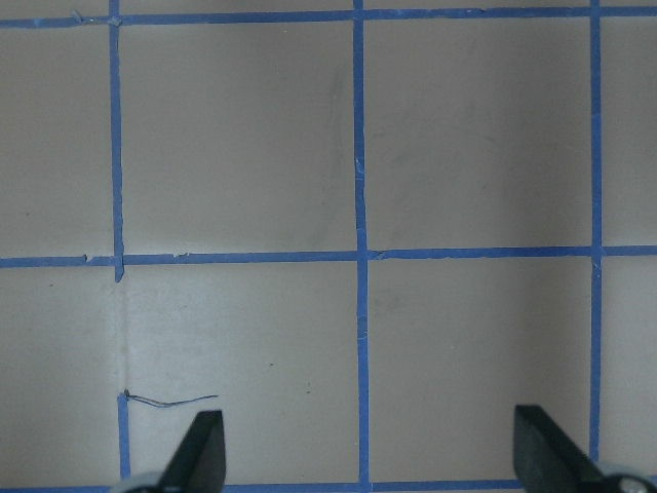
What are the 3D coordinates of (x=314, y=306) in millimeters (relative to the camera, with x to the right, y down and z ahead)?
(-16, 61, 488)

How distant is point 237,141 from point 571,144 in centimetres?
33.7

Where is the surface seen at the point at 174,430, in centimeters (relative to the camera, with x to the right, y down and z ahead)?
(-16.2, 19.0, 49.3)

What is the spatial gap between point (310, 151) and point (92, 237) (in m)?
0.238

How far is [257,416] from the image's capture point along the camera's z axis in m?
0.492

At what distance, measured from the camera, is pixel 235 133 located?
48.1 cm

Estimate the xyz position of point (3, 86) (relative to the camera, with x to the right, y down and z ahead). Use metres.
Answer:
(-0.330, -0.161, 0.478)

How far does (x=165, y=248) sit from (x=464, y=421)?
13.95 inches

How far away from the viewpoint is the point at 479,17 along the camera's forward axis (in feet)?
1.562

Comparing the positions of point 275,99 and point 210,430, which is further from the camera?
point 275,99

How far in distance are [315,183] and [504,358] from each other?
264 millimetres

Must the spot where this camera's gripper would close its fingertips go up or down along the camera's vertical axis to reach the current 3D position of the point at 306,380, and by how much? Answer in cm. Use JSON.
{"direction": "down", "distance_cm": 8.0}

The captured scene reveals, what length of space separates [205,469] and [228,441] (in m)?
0.402

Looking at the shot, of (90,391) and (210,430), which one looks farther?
(90,391)

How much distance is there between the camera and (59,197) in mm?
483

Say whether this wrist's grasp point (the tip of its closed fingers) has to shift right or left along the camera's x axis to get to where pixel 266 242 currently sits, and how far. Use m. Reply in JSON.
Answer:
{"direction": "left", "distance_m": 0.077}

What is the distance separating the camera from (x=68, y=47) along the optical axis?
477 mm

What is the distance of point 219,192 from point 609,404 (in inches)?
17.98

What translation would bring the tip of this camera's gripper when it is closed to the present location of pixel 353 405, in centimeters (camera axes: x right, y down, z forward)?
(1.2, 10.6, 33.2)

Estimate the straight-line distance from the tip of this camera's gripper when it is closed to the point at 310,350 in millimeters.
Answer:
335

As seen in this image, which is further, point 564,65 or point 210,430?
point 564,65

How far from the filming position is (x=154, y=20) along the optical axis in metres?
0.476

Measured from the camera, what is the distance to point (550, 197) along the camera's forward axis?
48.4 centimetres

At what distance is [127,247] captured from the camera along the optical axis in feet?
1.592

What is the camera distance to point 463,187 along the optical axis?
1.586 feet
